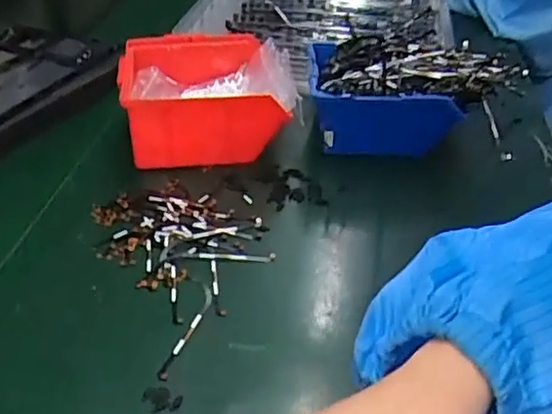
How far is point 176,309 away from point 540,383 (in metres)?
0.223

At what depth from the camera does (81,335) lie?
0.382 m

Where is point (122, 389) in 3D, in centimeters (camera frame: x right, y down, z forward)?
(-8.4, 10.0, 34.7)

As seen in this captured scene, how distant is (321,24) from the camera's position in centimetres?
64.5

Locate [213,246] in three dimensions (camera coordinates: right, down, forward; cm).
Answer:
(-4.4, 2.8, 44.3)

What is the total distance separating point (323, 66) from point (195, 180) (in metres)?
0.165

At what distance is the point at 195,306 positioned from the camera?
395mm

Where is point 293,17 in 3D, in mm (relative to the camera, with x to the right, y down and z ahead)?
(18, -197, 661)

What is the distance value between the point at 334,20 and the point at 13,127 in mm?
334

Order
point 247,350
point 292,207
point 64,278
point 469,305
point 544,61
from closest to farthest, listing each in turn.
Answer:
point 469,305
point 247,350
point 64,278
point 292,207
point 544,61

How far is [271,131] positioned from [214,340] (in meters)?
0.196

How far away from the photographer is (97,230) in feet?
1.495

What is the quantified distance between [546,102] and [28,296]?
27.55 inches

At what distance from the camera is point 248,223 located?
46.3 centimetres

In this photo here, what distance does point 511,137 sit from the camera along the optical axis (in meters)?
0.580

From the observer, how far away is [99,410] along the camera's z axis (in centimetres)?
33.7

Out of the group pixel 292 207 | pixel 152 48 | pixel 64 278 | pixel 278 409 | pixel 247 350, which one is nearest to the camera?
pixel 278 409

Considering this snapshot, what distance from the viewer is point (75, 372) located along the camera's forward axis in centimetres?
35.9

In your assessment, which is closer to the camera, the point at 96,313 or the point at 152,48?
the point at 96,313

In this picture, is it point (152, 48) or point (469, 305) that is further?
point (152, 48)

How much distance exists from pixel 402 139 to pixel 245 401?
26.3cm

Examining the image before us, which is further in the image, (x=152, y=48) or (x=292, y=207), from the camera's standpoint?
(x=152, y=48)

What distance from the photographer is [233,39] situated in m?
0.577
